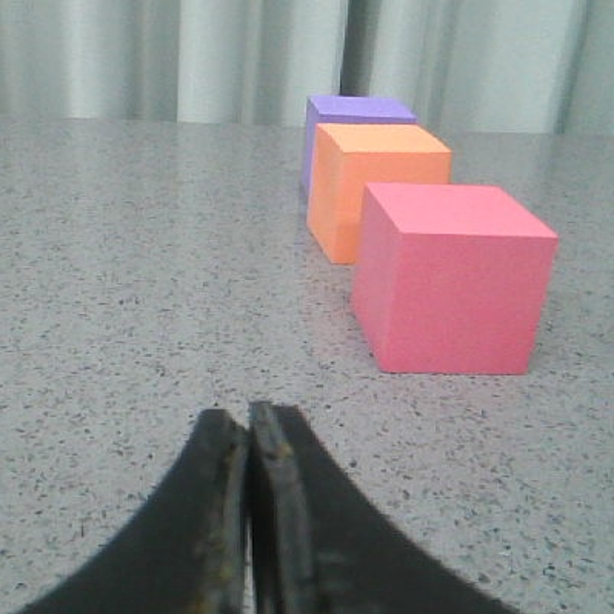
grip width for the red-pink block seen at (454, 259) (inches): 3.2
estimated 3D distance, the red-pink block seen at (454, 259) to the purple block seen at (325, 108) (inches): 8.9
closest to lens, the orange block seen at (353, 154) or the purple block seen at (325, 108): orange block
